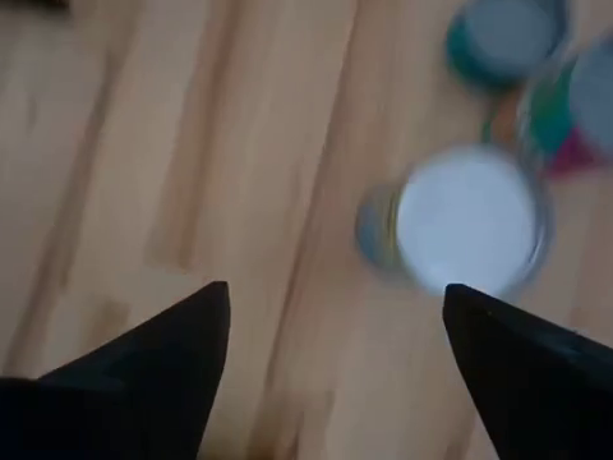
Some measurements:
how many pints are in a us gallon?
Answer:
there are eight pints in a us gallon.
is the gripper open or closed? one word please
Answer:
open
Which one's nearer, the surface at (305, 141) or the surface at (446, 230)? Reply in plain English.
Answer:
From the camera's viewpoint, the closer of the surface at (305, 141) and the surface at (446, 230) is the surface at (446, 230).
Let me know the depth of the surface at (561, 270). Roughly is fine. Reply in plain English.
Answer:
The surface at (561, 270) is at a depth of 28 centimeters.
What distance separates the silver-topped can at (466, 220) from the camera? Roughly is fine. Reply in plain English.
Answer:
The silver-topped can at (466, 220) appears at a camera distance of 18 centimeters.
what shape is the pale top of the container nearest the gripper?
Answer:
it's round, like a disc.
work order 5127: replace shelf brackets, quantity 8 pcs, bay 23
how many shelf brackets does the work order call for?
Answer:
8 pcs
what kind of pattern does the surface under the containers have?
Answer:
it has light and darker brown wood-grain strips.
